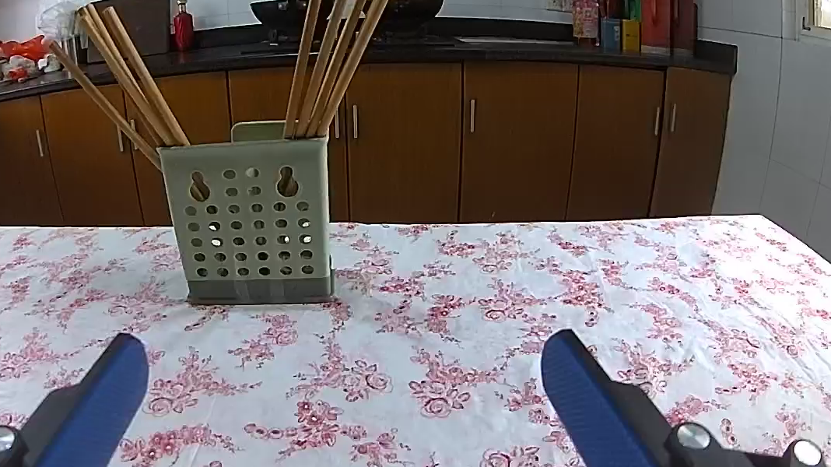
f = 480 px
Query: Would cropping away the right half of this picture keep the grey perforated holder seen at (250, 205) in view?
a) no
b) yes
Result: b)
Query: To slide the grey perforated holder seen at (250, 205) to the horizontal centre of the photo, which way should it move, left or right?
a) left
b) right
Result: b)
